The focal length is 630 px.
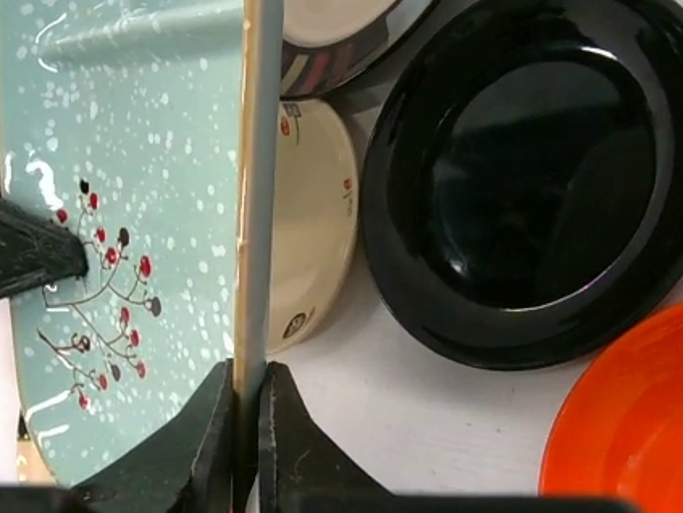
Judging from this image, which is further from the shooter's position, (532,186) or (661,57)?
(532,186)

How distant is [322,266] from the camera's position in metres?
0.34

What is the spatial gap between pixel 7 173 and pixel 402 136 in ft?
0.55

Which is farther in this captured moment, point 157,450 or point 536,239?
point 536,239

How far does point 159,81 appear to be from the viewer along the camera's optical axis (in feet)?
0.55

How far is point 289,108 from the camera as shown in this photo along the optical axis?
14.39 inches

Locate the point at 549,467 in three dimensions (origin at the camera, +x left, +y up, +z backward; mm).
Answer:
(-72, -74, -223)

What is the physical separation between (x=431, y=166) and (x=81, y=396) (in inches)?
6.94

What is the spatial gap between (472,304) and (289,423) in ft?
0.56

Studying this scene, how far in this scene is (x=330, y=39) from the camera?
1.154 feet

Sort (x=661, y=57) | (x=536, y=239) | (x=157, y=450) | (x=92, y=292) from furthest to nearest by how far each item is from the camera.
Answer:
(x=536, y=239) → (x=661, y=57) → (x=92, y=292) → (x=157, y=450)

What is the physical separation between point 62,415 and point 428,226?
170 millimetres

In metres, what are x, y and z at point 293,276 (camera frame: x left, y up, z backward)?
(0.028, -0.012, -0.359)

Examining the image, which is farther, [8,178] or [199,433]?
[8,178]

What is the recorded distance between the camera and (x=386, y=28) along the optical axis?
0.31 m

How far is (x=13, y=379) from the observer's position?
710mm

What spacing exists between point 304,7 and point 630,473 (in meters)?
0.30

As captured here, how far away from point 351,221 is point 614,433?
15.6cm

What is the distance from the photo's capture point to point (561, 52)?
0.825ft

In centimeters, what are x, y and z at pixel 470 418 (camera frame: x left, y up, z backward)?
(-5.4, -6.8, -26.7)

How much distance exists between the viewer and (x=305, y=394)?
0.34 m

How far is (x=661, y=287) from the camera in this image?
209mm

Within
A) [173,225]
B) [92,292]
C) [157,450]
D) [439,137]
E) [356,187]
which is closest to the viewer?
[157,450]
